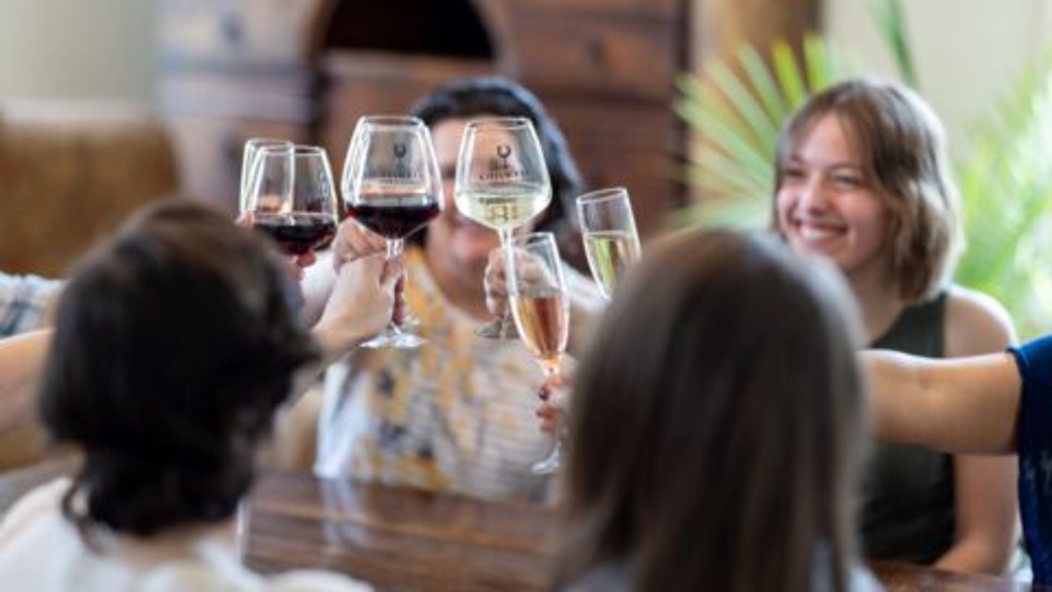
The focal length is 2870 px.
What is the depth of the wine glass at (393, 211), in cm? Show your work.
Edges: (391, 115), (391, 348)
Real span ≈ 20.7 cm
Span in pixels = 348 - 115 = 233 px
Distance = focal length * real span / span in pixels = 2870 * 20.7 / 233 = 255.0 cm
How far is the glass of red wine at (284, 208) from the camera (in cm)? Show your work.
Edges: (295, 146), (295, 257)
Real span ≈ 9.9 cm
Span in pixels = 257 - 146 = 111 px
Distance = focal length * real span / span in pixels = 2870 * 9.9 / 111 = 256.0 cm
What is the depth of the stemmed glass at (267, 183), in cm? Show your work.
Edges: (268, 140), (268, 214)
Real span ≈ 6.7 cm
Span in pixels = 214 - 140 = 74 px
Distance = focal length * real span / span in pixels = 2870 * 6.7 / 74 = 259.9 cm
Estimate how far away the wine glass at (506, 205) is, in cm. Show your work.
Edges: (535, 129), (516, 327)
Real span ≈ 17.9 cm
Span in pixels = sqrt((535 - 516)^2 + (327 - 129)^2) = 199 px
Distance = focal length * real span / span in pixels = 2870 * 17.9 / 199 = 258.2 cm
